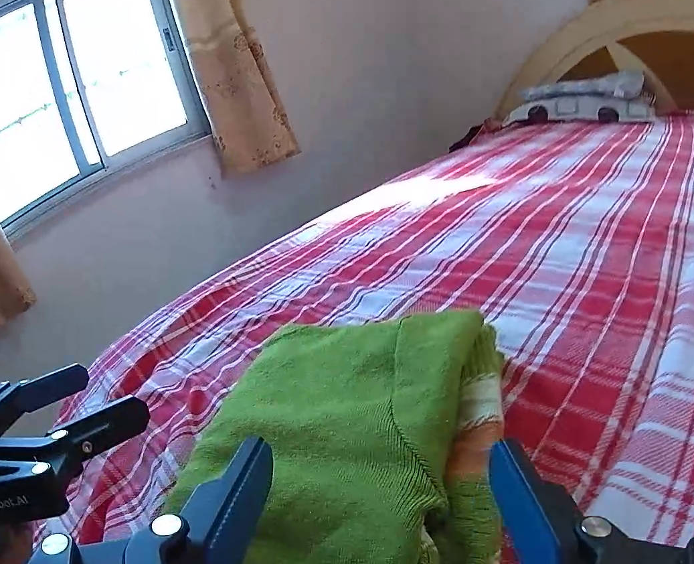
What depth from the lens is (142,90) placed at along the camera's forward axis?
1383 mm

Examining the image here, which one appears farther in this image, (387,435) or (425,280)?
(425,280)

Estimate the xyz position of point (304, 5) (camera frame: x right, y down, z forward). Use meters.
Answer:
(-0.222, -1.301, 1.607)

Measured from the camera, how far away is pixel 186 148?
144.5cm

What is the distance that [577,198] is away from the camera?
1.813 feet

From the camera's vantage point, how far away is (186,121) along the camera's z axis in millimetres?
1500

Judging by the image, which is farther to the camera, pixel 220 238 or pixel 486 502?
pixel 220 238

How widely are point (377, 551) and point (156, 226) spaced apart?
4.891 feet

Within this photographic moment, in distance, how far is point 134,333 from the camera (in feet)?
2.121

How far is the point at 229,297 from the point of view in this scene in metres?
0.613

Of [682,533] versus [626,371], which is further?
[626,371]

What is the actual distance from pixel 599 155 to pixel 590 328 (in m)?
0.684

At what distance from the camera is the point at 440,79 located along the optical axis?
6.472 feet

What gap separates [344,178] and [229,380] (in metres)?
1.563

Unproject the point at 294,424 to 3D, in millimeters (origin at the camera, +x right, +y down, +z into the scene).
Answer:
(-33, 87, 241)

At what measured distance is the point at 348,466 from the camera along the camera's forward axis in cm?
19.5

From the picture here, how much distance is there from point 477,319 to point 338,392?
108mm
